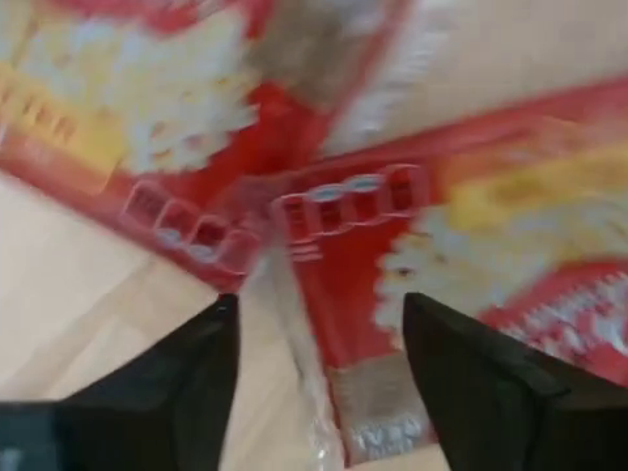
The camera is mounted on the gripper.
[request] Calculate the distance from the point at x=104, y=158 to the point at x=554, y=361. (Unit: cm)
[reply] distance from the point at x=104, y=158 to the point at x=554, y=361 is roughly 11.3 cm
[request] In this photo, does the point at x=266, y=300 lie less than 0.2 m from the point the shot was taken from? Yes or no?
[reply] Yes
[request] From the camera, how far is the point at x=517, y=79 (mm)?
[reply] The point at x=517, y=79 has a depth from the camera of 128 mm.
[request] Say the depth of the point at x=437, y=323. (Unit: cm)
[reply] Looking through the camera, the point at x=437, y=323 is about 8.5 cm away.
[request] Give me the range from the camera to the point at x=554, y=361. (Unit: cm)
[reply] Along the camera's viewing axis, the point at x=554, y=361 is 7.0 cm out.
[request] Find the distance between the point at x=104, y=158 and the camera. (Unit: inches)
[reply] Along the camera's viewing axis, the point at x=104, y=158 is 4.4 in out.
